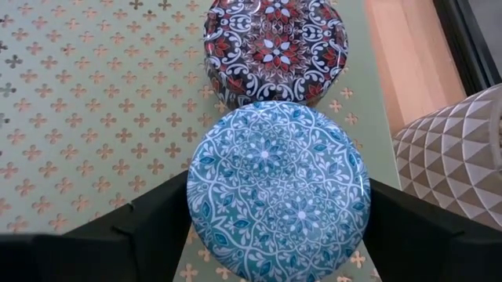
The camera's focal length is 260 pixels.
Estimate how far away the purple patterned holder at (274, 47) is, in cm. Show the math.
Actual span ~ 6.0 cm
Edge pixels: (205, 54), (347, 54)
Apparent span = 347 - 205 = 142 px
Distance = focal length * actual span / apparent span = 260 * 6.0 / 142 = 11.0 cm
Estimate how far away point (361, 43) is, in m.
0.159
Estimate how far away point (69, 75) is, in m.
0.130
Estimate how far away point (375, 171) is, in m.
0.135
